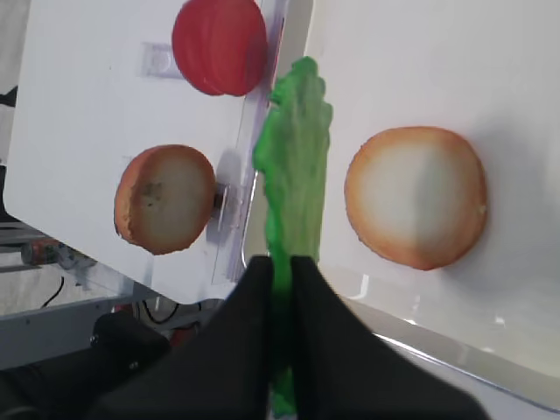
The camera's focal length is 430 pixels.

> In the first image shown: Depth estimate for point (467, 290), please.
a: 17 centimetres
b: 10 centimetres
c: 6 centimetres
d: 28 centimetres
d
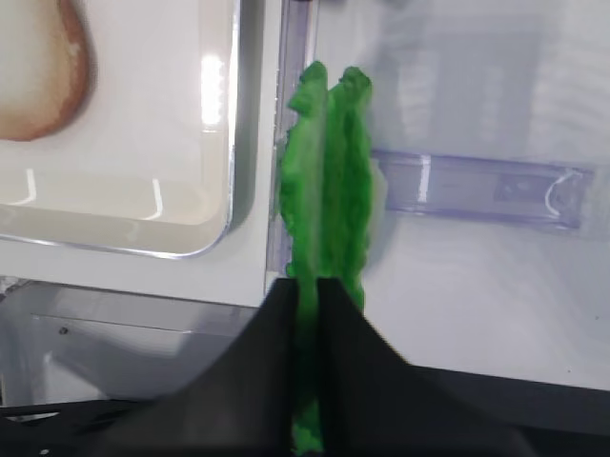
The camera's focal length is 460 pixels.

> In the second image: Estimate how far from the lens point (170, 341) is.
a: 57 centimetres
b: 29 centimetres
a
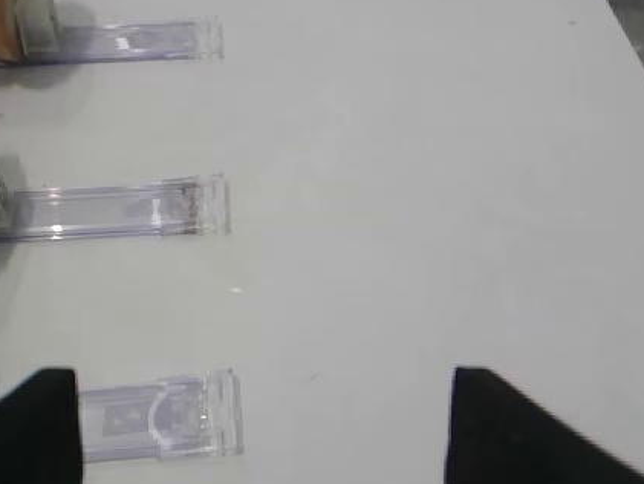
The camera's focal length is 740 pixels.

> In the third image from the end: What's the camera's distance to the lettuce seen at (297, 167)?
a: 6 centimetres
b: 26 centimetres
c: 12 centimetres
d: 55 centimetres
c
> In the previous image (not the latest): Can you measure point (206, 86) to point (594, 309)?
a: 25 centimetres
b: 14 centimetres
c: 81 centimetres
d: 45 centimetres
a
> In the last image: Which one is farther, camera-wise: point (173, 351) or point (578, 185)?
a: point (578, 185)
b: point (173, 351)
a
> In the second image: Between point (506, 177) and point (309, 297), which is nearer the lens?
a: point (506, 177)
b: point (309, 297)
b
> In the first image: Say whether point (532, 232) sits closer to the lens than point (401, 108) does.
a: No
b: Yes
b
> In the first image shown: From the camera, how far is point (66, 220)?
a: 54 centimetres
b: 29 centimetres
a
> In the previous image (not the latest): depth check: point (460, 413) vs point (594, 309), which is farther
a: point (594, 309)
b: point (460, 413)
a
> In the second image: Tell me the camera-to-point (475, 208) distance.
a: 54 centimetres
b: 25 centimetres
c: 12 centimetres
b
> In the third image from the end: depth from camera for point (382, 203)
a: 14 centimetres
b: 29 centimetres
b
